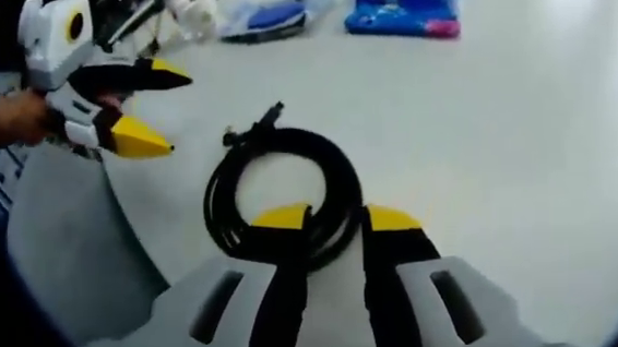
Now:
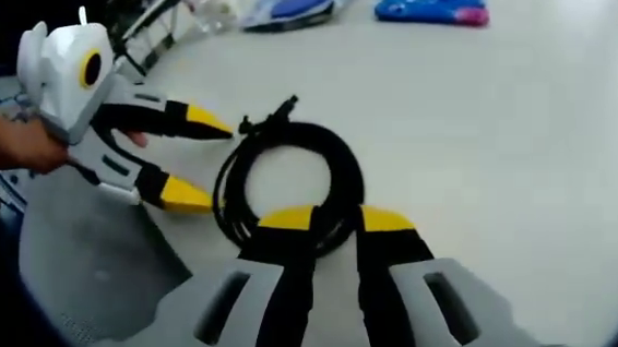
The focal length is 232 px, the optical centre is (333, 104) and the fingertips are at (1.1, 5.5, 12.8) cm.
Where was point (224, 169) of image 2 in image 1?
[212, 180]
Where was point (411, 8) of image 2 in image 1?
[381, 20]
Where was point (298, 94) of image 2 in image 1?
[283, 100]
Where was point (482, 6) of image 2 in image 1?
[453, 17]
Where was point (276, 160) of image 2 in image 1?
[265, 168]
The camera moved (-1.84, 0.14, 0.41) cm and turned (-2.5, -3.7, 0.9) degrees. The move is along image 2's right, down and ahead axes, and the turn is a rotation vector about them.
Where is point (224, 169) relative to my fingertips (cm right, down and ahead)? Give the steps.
In image 1: (212, 180)
Lens distortion: too large to triangulate
Depth by eye ≈ 17.3 cm
Right of the camera ≈ -9.1 cm
Down from the camera ≈ 5.5 cm
From the fingertips = (right, down, depth) - fingertips = (-9.1, 5.5, 17.3) - (1.1, 5.5, 12.8) = (-10.2, 0.0, 4.5) cm
If I closed now, would that point be between the fingertips? no
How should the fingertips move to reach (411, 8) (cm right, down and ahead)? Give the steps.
In image 1: (381, 20)
Lens distortion: too large to triangulate
Depth by eye ≈ 23.5 cm
Right of the camera ≈ 8.8 cm
Down from the camera ≈ -10.8 cm
From the fingertips = (right, down, depth) - fingertips = (8.8, -10.8, 23.5) - (1.1, 5.5, 12.8) = (7.7, -16.3, 10.7) cm
If I closed now, would that point be between the fingertips? no
